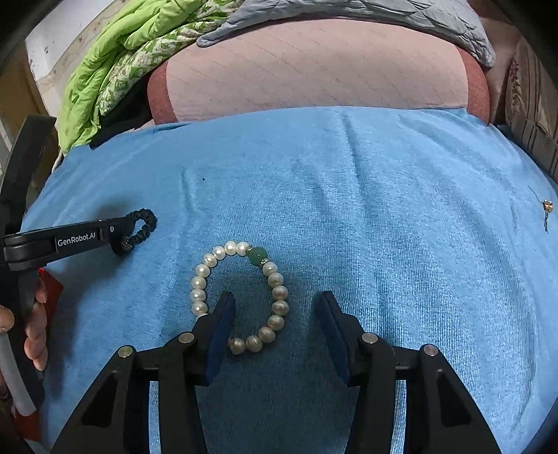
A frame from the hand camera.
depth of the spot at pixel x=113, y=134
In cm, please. 40.7 centimetres
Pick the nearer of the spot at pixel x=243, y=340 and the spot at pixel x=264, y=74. the spot at pixel x=243, y=340
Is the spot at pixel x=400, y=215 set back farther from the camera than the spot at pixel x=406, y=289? yes
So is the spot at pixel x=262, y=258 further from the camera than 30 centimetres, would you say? no
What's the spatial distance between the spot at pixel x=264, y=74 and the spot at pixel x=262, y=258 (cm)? 34.5 centimetres
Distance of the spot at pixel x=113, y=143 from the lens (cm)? 37.7 centimetres
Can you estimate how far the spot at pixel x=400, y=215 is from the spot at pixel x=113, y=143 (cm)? 59.1 centimetres
